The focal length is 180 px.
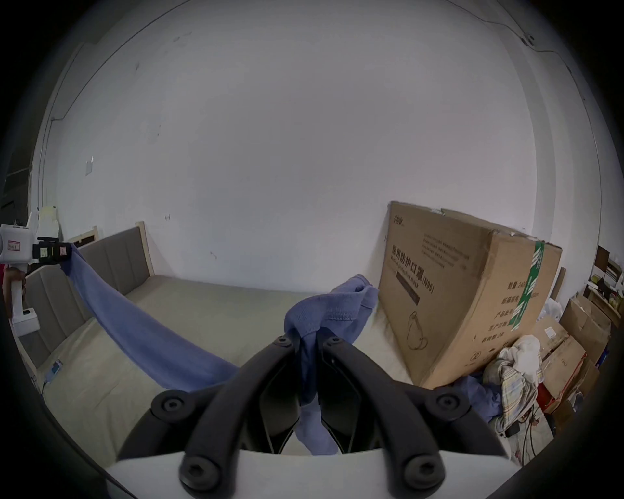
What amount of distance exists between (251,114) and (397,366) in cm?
121.9

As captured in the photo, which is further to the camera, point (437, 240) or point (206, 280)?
point (206, 280)

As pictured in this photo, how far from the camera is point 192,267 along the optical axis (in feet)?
3.235

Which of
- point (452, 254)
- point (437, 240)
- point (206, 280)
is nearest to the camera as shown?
point (452, 254)

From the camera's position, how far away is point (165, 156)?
77.7cm

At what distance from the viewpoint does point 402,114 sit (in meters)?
0.667

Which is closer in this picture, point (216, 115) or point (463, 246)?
point (463, 246)

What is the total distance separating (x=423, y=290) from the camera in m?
0.497

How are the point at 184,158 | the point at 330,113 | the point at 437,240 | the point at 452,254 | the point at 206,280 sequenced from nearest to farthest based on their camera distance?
the point at 452,254
the point at 437,240
the point at 330,113
the point at 184,158
the point at 206,280

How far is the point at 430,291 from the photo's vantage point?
456 mm

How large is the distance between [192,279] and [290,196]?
0.801m

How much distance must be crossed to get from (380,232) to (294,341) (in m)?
0.864

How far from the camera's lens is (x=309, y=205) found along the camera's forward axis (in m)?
0.847

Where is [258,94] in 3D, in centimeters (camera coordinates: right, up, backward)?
(-26.3, 76.7, -67.4)

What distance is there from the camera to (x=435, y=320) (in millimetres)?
409

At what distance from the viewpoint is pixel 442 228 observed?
417 millimetres

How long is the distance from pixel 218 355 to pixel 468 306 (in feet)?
2.392

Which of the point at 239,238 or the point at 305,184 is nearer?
the point at 305,184

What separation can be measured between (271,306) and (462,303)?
74.1 cm

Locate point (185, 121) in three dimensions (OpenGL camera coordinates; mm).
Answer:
(-716, 730, -713)

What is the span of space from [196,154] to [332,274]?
98.6 cm

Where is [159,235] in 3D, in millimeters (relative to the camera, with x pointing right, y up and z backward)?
(-995, 94, -933)

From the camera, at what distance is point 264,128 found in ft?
2.418
